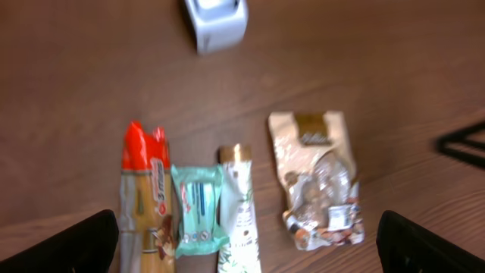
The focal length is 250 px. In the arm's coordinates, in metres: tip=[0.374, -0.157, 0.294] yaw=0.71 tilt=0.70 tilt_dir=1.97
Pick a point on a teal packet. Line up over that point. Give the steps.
Teal packet: pixel (198, 180)
Spot straight below the gripper: (195, 196)
Error right in the image ≈ 0.004 m
Error up in the image ≈ 0.023 m
Image right, in the arm's axes = (cos(yaw), sin(yaw)) = (cos(0.71), sin(0.71)) = (0.758, 0.652)
Image up, in the arm's axes = (-sin(yaw), cos(yaw)) = (-0.652, 0.758)
Move = error right × image right + error up × image up = 0.004 × (0.758, 0.652) + 0.023 × (-0.652, 0.758) = (-0.012, 0.020) m
Target = tip + move = (0.374, -0.157) + (-0.012, 0.020) = (0.362, -0.137) m
Length of the move = √((-0.012)² + 0.020²) = 0.023 m
Lined up already (within 0.02 m)? 0.023 ≥ 0.02, so no
